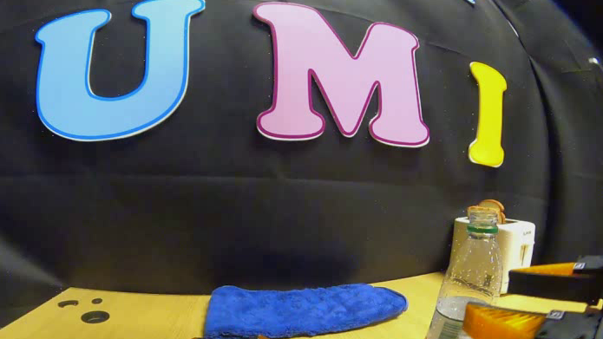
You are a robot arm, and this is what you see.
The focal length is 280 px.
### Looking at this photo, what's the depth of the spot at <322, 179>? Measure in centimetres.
Approximately 48.1 centimetres.

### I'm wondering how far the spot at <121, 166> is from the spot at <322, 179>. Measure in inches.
Approximately 13.5 inches.

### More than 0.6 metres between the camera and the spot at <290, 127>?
No.

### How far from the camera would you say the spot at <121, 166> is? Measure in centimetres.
Approximately 37.7 centimetres.

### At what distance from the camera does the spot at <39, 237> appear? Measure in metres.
Approximately 0.338 metres.

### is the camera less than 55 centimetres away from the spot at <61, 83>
Yes.

